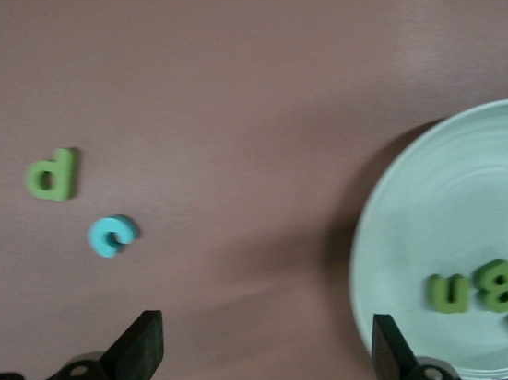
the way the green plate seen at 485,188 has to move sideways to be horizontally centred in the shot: left.
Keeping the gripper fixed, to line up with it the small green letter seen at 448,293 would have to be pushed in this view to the left.
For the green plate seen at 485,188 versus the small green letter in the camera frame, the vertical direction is up.
